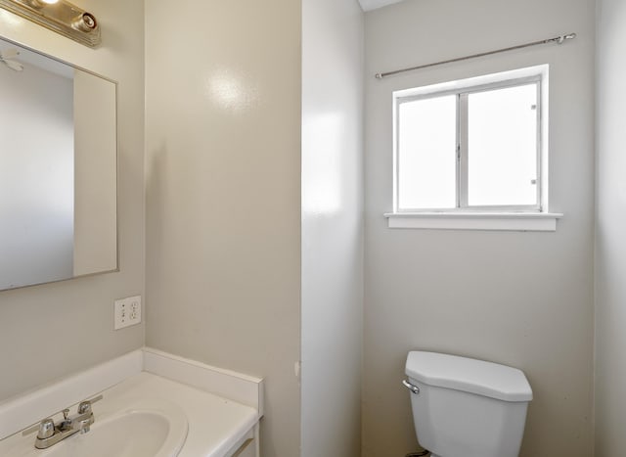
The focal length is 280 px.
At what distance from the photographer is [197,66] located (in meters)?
1.09

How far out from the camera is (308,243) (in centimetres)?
97

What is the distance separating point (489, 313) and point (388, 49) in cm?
142

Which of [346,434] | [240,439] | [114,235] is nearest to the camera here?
[240,439]

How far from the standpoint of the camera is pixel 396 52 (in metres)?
1.46

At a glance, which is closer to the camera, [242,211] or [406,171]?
[242,211]

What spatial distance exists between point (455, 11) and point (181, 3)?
1244mm

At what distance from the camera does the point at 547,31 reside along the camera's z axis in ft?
3.93

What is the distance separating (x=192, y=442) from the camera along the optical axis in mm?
797

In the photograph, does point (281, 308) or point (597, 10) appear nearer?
point (281, 308)

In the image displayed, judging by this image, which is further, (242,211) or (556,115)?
(556,115)

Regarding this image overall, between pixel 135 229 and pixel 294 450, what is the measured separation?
3.42 feet

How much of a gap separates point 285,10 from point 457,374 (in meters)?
1.53

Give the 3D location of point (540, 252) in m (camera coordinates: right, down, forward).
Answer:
(0.99, 0.11, 1.22)

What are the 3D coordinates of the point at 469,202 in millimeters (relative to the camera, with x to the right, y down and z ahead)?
(799, -135, 1431)

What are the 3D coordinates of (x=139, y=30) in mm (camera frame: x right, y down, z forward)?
(-729, -829, 1172)

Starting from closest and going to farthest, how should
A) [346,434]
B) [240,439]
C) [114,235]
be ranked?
[240,439] < [114,235] < [346,434]

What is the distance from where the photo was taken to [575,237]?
117 cm

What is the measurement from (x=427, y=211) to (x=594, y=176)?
0.65 metres

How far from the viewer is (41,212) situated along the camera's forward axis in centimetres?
87

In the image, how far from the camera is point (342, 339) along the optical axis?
1.29 meters

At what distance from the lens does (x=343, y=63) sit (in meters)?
1.27

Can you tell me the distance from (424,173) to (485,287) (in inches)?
25.5
